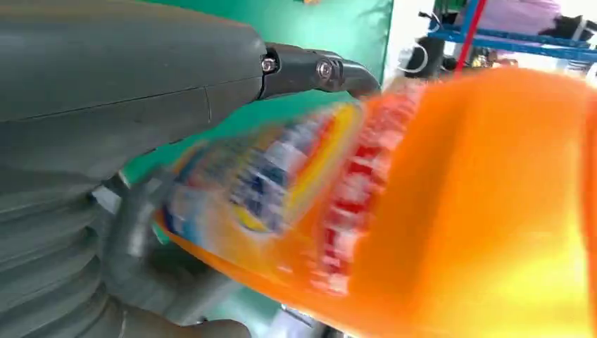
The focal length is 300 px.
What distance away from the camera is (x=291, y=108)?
1.619 feet

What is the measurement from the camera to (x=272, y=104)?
0.448 meters

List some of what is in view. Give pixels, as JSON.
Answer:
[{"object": "blurred bottle", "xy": [458, 210]}]
